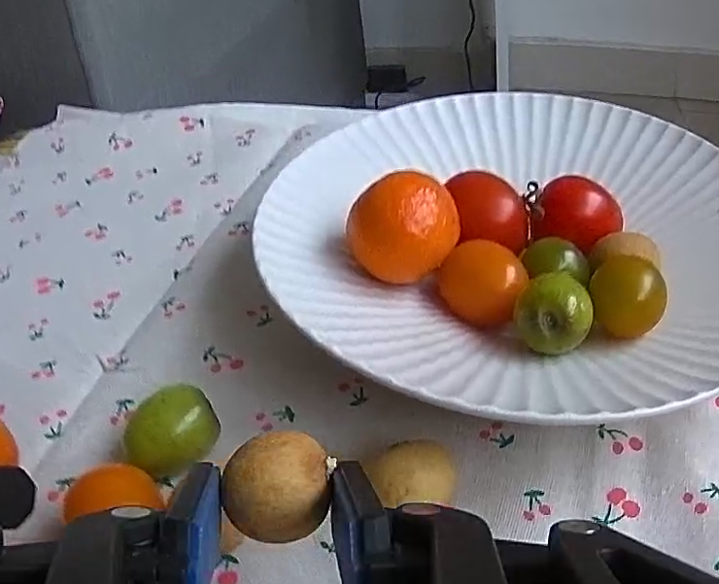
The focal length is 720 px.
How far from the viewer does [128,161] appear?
422 millimetres

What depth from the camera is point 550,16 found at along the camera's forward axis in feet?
4.014

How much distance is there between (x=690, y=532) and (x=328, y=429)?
0.126 metres

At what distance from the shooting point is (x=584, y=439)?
0.768 feet

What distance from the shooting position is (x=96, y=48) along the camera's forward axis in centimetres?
46.0

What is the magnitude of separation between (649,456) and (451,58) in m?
1.106

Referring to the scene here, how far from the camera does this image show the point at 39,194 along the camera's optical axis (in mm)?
407

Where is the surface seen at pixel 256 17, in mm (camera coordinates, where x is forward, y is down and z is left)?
(718, -290, 104)

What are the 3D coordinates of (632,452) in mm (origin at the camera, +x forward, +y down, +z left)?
(229, 53, -93)

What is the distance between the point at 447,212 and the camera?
0.255m

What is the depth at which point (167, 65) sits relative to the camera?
1.819ft

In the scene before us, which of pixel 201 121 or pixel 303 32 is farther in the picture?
pixel 303 32

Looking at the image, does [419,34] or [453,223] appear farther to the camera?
[419,34]

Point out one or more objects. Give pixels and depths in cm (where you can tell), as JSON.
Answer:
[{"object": "green fruit", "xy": [171, 428], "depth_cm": 22.5}, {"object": "small brown round fruit", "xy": [276, 484], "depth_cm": 13.5}, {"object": "white ribbed plate", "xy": [718, 226], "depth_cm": 27.1}, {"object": "orange tomato", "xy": [111, 491]}]

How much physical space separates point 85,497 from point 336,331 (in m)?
0.093

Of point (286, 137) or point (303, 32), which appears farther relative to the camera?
point (303, 32)

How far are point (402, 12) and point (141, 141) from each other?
0.907m

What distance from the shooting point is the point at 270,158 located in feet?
1.338
